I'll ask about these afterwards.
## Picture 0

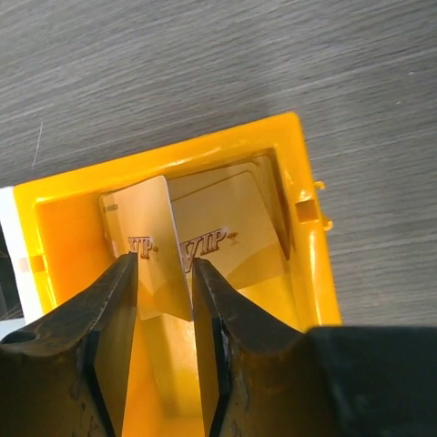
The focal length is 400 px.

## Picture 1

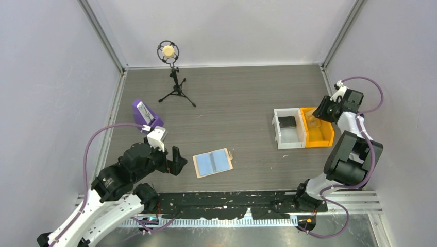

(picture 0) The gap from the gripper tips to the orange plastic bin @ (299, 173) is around 6.0 centimetres.
